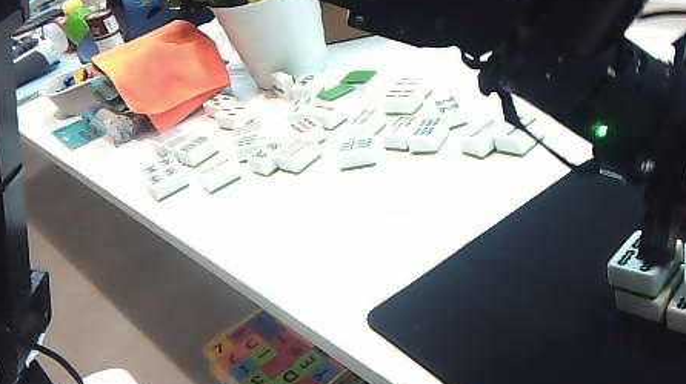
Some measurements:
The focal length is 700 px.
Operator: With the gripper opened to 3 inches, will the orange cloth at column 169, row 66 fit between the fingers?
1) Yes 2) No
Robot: 2
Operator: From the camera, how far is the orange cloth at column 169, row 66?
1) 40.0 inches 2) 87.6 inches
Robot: 1
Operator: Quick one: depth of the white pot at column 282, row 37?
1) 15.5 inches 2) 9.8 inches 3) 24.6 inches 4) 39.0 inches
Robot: 4
